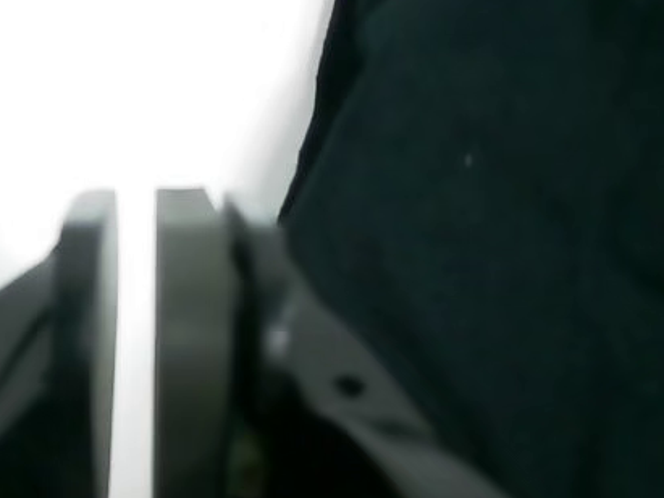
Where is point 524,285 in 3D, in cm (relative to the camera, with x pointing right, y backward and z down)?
(4.0, -20.2, 0.8)

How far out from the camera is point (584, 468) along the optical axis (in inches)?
7.46

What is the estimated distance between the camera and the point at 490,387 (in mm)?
196

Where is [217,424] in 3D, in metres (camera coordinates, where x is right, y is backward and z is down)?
(-0.012, -0.093, 0.019)

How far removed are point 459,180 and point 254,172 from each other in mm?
48

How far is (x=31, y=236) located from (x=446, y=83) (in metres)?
0.110

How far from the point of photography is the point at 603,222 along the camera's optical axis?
0.204 meters

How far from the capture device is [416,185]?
0.688 feet

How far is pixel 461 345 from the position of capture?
0.199 metres

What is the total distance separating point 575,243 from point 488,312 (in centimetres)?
2.4

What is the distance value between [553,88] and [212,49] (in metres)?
0.083

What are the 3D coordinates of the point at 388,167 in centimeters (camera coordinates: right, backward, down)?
(1.2, -21.1, -1.9)

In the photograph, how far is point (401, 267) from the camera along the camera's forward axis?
0.670 ft

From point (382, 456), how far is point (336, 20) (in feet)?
0.544

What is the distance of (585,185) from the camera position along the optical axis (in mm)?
207

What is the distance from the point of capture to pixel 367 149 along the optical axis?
8.34 inches

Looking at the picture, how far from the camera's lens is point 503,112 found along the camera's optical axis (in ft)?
0.699

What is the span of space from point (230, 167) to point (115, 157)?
32mm
